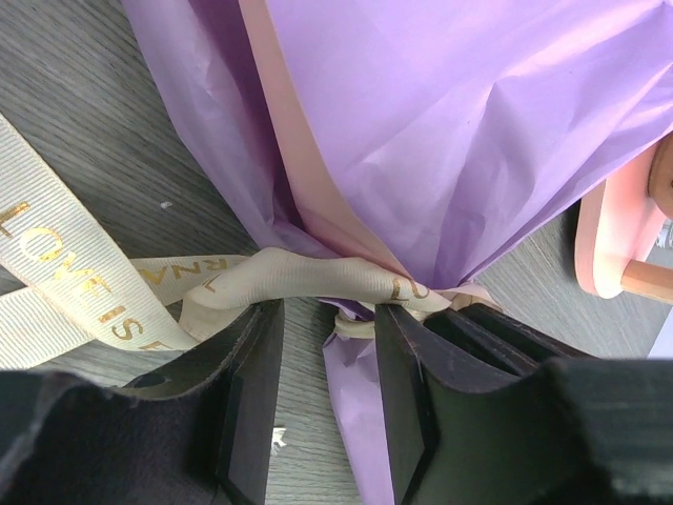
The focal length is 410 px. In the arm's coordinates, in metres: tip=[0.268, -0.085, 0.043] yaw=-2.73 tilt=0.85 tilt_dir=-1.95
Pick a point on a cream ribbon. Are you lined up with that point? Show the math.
Cream ribbon: pixel (305, 275)
Going straight down, the gripper lands at: (328, 305)
Gap right in the image ~ -0.021 m
Gap up in the image ~ 0.021 m
Image right, in the arm's axes = (cos(yaw), sin(yaw)) = (cos(-2.73), sin(-2.73)) = (-0.916, -0.400)
Image up, in the arm's axes = (-sin(yaw), cos(yaw)) = (0.400, -0.916)
Move = gap right * image right + gap up * image up = -0.021 * (-0.916, -0.400) + 0.021 * (0.400, -0.916) = (0.028, -0.011) m
Target = tip + move = (0.268, -0.085) + (0.028, -0.011) = (0.296, -0.096) m
Length of the move = sqrt(0.028**2 + (-0.011)**2) = 0.030 m
Lined up (within 0.02 m)? 0.030 >= 0.02, so no
